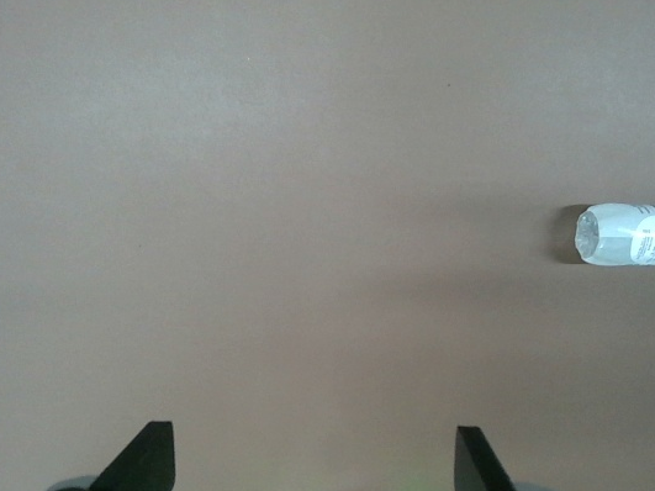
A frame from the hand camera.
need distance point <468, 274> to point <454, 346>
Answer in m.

0.102 meters

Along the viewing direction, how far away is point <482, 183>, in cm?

59.9 centimeters

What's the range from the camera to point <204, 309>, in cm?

64.9 centimeters

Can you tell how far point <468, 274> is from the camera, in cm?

62.3 centimeters

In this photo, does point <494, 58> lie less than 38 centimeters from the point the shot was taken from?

no

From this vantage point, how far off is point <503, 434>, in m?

0.668 meters

